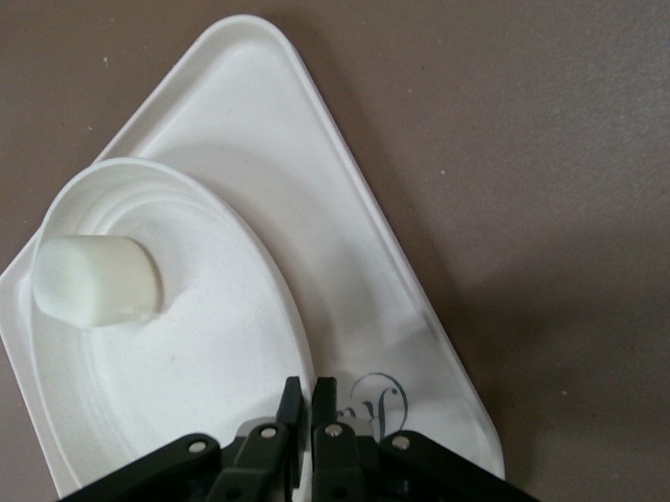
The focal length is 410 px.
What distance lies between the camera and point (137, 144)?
0.680 feet

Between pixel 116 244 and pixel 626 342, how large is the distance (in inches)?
8.52

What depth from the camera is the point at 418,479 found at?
0.098m

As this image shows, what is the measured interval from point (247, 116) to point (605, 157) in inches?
5.33

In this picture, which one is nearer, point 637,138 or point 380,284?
point 637,138

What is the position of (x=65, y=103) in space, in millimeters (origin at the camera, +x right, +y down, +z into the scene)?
(-168, -93, 248)

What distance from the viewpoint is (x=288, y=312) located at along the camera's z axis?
165 millimetres

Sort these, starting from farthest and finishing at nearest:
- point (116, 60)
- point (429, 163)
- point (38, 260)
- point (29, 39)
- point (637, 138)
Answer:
1. point (29, 39)
2. point (116, 60)
3. point (38, 260)
4. point (429, 163)
5. point (637, 138)

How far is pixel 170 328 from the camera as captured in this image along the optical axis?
211mm

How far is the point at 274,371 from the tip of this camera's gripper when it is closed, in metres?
0.026

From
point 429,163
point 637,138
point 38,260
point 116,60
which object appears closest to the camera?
point 637,138

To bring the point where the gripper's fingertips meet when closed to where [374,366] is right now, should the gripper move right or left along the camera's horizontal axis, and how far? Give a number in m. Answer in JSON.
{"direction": "right", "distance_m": 0.025}

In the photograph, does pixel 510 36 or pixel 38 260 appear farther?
pixel 38 260

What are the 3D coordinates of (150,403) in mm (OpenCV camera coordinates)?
(-106, 85, 227)

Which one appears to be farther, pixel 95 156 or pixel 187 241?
pixel 95 156

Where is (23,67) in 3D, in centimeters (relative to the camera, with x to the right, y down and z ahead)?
(-20.9, -12.3, 26.7)

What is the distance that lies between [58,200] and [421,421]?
205 mm

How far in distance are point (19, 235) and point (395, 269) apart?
0.291m

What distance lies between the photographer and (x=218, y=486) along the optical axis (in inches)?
3.47

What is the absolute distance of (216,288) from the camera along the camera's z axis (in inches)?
7.55

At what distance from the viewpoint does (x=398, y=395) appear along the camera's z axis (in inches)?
6.15

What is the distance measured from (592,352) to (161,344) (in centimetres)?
19.7

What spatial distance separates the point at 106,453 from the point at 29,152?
205mm

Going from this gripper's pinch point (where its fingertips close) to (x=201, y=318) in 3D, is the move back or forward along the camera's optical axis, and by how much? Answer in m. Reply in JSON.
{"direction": "forward", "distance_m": 0.036}

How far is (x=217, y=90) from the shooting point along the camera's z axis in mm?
182

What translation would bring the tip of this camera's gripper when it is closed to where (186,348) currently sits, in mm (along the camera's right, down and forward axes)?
(-66, -10, 43)

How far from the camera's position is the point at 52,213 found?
210mm
